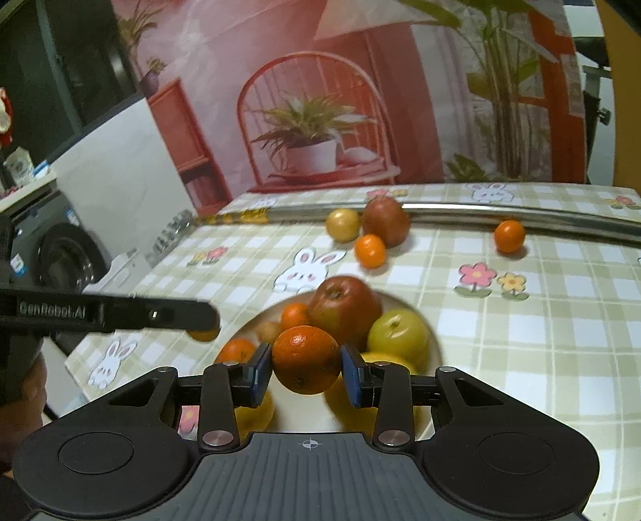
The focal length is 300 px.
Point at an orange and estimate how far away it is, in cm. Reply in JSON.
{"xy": [306, 359], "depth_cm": 11.7}
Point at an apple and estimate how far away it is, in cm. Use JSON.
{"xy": [344, 307], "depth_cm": 22.8}
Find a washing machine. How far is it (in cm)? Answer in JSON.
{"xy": [64, 257], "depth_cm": 119.9}
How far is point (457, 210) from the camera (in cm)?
34.5
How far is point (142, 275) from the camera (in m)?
1.247
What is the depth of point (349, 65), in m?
0.557
